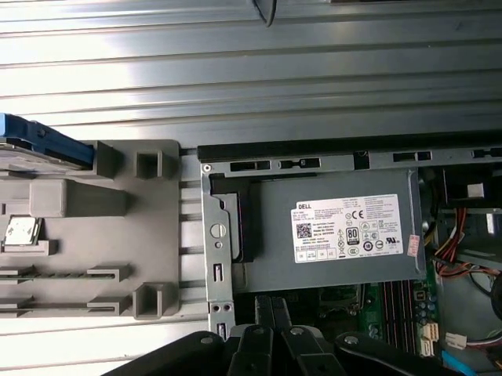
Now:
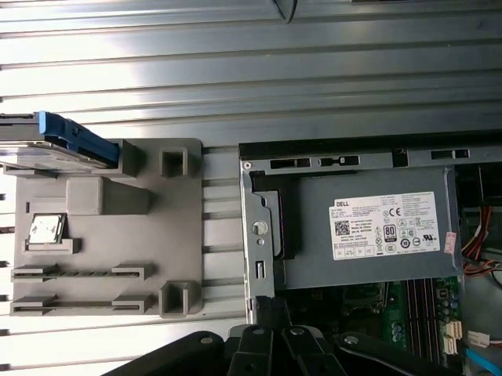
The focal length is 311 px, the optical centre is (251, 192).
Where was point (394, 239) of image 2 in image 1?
[357, 242]
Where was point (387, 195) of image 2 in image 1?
[350, 197]
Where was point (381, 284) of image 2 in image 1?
[357, 286]
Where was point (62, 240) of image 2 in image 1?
[38, 241]
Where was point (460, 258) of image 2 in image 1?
[422, 261]
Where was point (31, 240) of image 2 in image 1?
[7, 242]
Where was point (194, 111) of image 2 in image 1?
[172, 112]
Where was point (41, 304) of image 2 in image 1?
[15, 306]
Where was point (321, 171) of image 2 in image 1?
[281, 174]
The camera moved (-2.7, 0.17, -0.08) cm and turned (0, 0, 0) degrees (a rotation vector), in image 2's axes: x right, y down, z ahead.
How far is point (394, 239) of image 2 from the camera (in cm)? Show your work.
Match in image 1: (357, 242)
Lens distortion: small
Corrected for the turn = (357, 242) rotated by (0, 0, 0) degrees = (357, 242)
Shift in x = 357 − 394 = -37 px
Pixels from centre = 357 − 251 = 106 px
Depth = (focal length × move right − pixels from centre × move ahead) / shift = (311 × (-2.7) − 106 × (-0.08)) / (-37) = (-839.7 − (-8.48)) / (-37) = -831.22 / (-37) = 22.5 cm
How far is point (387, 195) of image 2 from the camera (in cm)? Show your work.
Match in image 1: (350, 197)
Lens distortion: small
Corrected for the turn = (350, 197) rotated by (0, 0, 0) degrees = (350, 197)
Shift in x = 350 − 387 = -37 px
Pixels from centre = 350 − 251 = 99 px
Depth = (focal length × move right − pixels from centre × move ahead) / shift = (311 × (-2.7) − 99 × (-0.08)) / (-37) = (-839.7 − (-7.92)) / (-37) = -831.78 / (-37) = 22.5 cm
